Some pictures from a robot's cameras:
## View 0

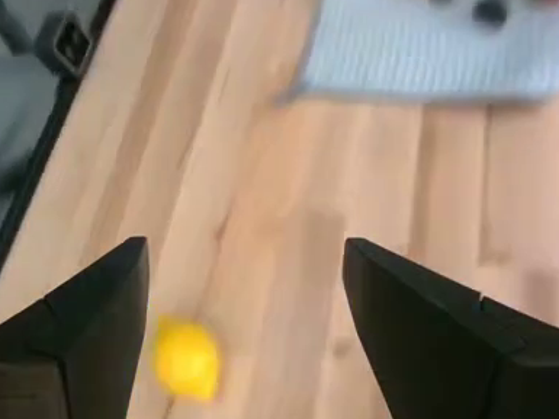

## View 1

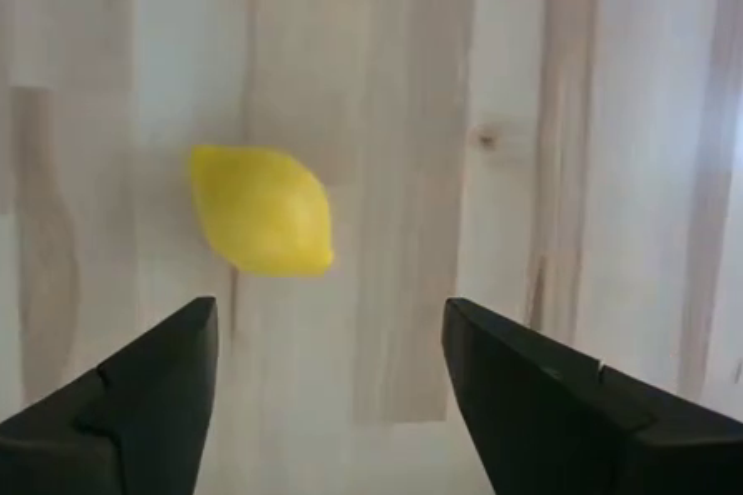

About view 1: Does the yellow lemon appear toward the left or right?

Left.

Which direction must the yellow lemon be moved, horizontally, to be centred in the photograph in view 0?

Right.

